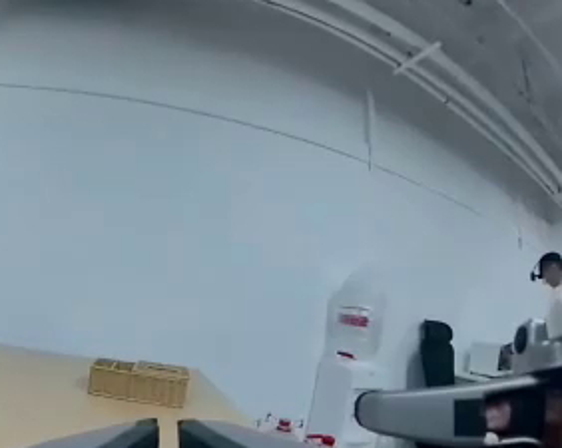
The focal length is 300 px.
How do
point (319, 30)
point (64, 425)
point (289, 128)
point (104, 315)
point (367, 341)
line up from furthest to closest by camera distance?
point (319, 30) → point (289, 128) → point (367, 341) → point (104, 315) → point (64, 425)

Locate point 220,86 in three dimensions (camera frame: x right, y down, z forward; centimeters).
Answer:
(-39.3, -101.7, 214.7)

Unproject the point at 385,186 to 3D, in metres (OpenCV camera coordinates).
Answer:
(0.892, -0.325, 2.707)

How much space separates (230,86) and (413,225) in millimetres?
1915

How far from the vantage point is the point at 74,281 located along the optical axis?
1389 mm

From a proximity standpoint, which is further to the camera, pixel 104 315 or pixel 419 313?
pixel 419 313

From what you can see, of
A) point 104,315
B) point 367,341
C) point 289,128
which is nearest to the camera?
point 104,315

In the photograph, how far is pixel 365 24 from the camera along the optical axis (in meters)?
2.20

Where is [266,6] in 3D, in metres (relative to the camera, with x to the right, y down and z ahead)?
(-0.011, -1.991, 2.600)

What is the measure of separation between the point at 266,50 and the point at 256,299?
199.1cm

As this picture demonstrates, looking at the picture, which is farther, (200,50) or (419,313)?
(419,313)

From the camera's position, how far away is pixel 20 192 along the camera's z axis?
133.6 cm

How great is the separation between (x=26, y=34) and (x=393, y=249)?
10.837 feet

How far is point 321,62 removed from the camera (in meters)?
2.71

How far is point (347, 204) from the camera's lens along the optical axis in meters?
2.45

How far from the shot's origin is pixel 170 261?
5.553 feet

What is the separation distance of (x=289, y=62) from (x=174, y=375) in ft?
8.27

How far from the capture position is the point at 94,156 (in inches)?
63.17

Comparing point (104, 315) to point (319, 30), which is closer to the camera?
point (104, 315)

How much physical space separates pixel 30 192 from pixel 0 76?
3.113ft

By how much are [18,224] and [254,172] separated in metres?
1.55

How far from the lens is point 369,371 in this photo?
1.87 meters

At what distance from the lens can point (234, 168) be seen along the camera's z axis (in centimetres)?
203.9
